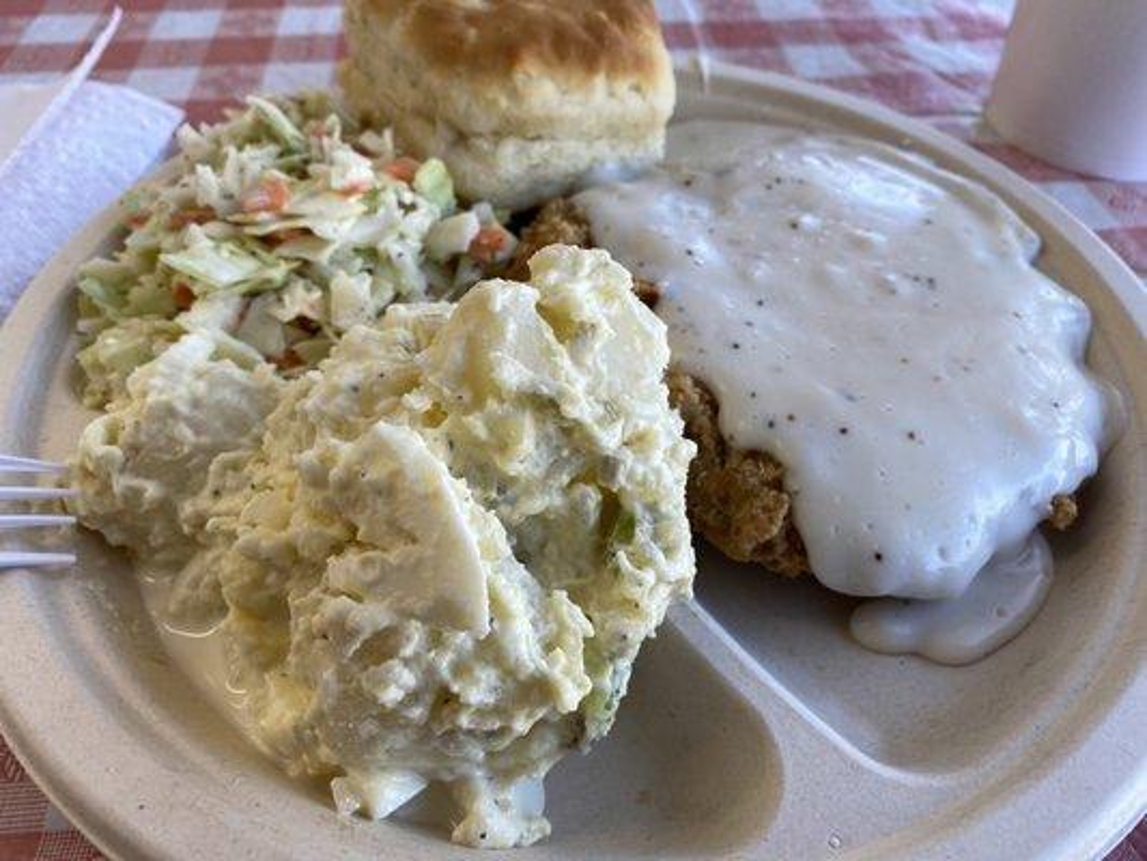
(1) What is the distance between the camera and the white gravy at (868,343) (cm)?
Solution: About 30.3 centimeters
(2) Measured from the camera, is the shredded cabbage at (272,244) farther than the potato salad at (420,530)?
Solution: Yes
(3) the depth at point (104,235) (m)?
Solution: About 0.341 meters
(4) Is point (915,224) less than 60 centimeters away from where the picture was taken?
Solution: Yes
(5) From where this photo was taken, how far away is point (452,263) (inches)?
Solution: About 13.3 inches
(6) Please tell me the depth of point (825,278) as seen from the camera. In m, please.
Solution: About 0.316 meters
